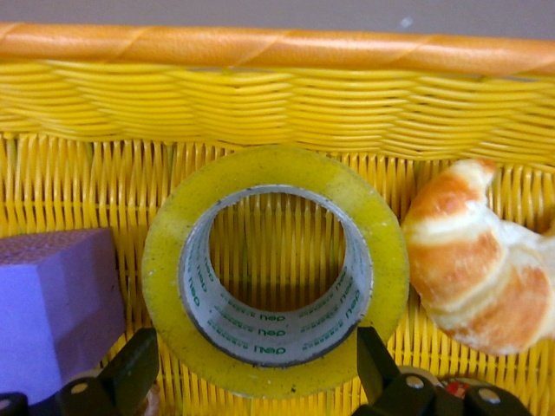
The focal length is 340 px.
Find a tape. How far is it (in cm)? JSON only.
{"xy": [257, 353], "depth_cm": 15.6}
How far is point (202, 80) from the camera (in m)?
0.12
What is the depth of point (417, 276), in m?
0.16
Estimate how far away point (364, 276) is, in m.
0.15
